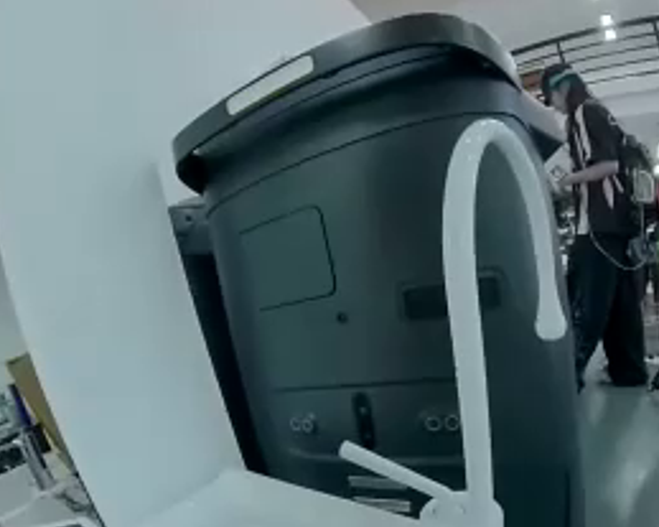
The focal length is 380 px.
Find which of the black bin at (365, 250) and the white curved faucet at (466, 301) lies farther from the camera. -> The black bin is farther.
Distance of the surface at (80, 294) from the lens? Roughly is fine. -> 0.50 meters.
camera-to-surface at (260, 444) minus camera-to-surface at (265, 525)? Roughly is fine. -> 0.25 meters behind.
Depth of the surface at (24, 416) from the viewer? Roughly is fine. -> Close to 1.22 meters.
